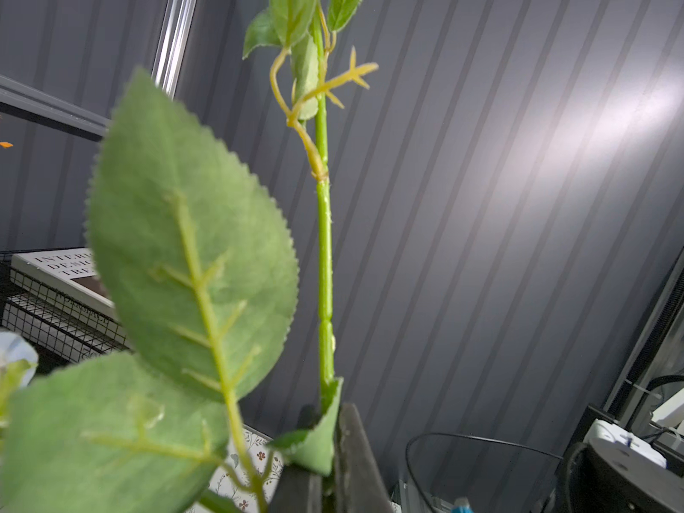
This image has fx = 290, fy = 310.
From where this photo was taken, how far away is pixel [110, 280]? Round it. Around 6 centimetres.
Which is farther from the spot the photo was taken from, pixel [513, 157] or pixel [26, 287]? Pixel [513, 157].
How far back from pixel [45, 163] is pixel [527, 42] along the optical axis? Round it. Around 8 centimetres.
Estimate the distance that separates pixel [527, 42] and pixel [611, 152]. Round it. Around 22 centimetres.
